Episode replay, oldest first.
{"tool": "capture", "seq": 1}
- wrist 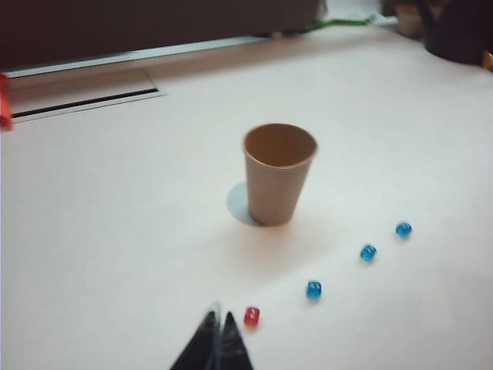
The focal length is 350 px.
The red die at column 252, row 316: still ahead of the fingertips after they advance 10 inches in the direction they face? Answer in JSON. {"result": false}
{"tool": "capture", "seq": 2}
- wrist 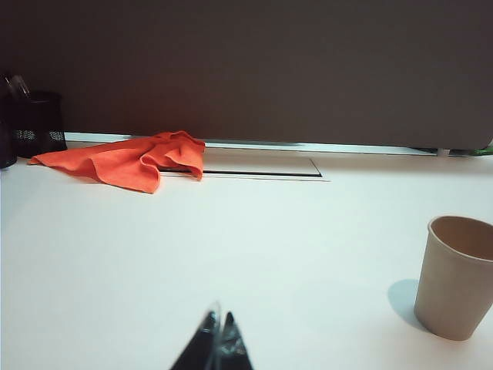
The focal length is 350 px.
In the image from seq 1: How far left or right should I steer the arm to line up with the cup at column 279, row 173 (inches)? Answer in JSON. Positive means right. {"right_in": 1.2}
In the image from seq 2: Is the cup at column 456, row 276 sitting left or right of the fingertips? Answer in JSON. {"result": "right"}
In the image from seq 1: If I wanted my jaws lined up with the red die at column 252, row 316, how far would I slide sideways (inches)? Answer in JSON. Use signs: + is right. {"right_in": 0.3}
